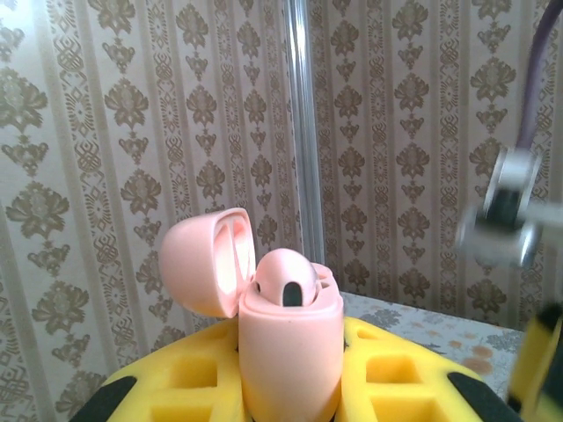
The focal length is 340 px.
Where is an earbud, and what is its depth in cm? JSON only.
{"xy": [286, 277], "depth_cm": 6.3}
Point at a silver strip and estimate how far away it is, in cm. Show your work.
Position in the image: (296, 13)
Endpoints: (294, 132), (316, 131)
Span in pixels = sqrt((316 - 294)^2 + (132 - 131)^2) = 22 px
Physical span ≈ 5.3 cm
Distance = focal length * physical span / span in pixels = 340 * 5.3 / 22 = 81.9 cm
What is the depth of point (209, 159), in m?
0.645
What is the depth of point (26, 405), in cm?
43.6
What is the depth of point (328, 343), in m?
0.059
